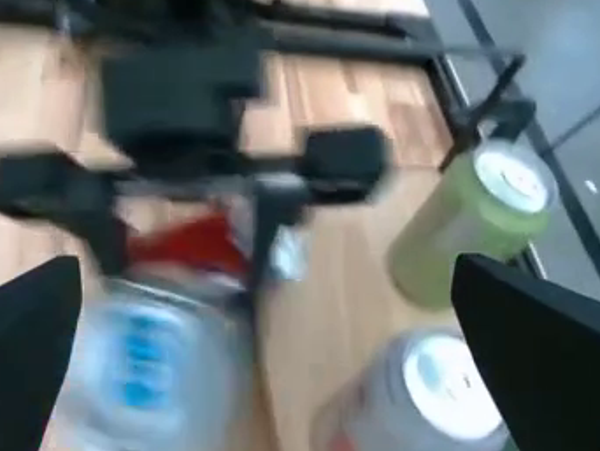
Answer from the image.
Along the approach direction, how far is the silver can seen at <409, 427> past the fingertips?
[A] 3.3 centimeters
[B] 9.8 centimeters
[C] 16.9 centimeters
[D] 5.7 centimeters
[B] 9.8 centimeters

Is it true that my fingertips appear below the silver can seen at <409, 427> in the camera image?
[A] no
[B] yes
[A] no

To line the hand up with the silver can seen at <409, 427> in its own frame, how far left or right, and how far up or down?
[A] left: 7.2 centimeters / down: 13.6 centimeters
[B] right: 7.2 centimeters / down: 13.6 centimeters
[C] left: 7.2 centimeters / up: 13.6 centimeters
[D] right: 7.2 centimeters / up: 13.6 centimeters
[B] right: 7.2 centimeters / down: 13.6 centimeters

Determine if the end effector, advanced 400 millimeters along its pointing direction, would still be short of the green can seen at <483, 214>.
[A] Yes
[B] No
[B] No

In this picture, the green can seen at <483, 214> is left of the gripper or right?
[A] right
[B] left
[A] right

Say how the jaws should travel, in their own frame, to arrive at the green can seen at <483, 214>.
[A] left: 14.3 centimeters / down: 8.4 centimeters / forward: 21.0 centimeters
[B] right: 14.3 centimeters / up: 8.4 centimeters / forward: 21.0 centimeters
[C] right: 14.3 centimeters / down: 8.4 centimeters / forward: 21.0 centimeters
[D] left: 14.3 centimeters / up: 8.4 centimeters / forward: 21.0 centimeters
[C] right: 14.3 centimeters / down: 8.4 centimeters / forward: 21.0 centimeters

